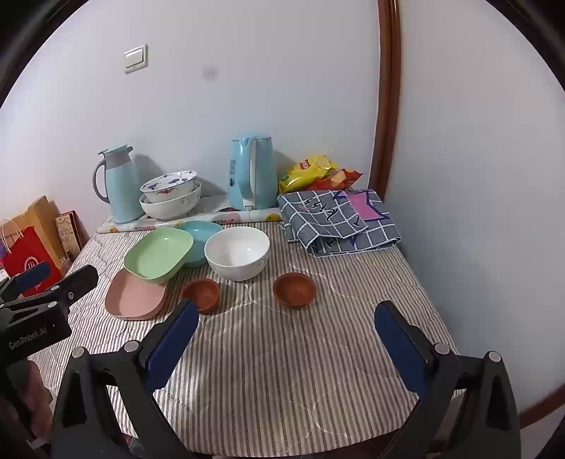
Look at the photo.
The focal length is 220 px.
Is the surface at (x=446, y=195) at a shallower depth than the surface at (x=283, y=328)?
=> No.
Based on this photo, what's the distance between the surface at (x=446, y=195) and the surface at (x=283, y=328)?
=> 47.1 cm.
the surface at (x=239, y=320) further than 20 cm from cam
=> Yes.
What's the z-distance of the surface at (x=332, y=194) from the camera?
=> 52.8 cm.
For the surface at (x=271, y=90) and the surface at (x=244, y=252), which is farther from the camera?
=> The surface at (x=271, y=90).
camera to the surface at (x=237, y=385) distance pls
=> 24.5 cm.
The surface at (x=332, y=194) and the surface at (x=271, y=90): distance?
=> 37.1 cm.
